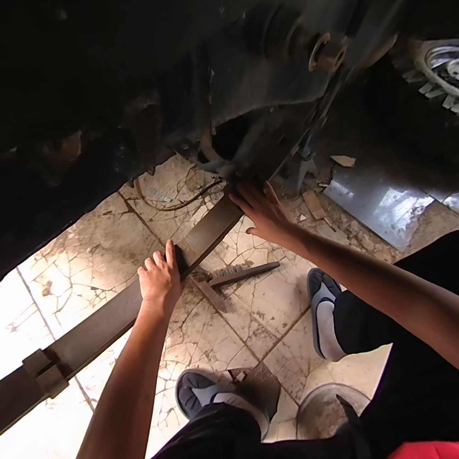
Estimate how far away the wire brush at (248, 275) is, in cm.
70.0
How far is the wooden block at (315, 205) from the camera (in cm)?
83.2
